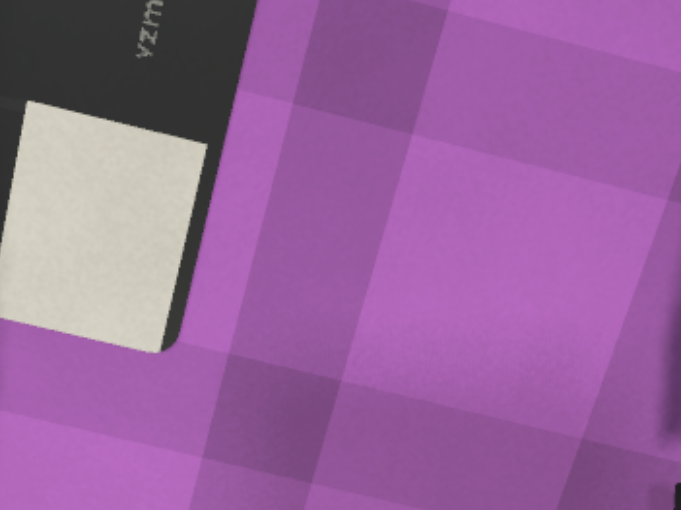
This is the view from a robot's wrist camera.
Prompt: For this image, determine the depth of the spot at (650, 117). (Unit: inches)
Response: 4.6 in.

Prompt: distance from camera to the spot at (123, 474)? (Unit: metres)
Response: About 0.123 m from the camera.

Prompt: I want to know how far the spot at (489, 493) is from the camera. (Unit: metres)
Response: It's roughly 0.127 m from the lens.

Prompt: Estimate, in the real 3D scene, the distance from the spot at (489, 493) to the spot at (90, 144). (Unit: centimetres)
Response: Somewhere around 6.6 cm.

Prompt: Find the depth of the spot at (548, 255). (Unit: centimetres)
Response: Depth: 12.0 cm.

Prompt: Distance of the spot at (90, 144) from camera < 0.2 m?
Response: yes

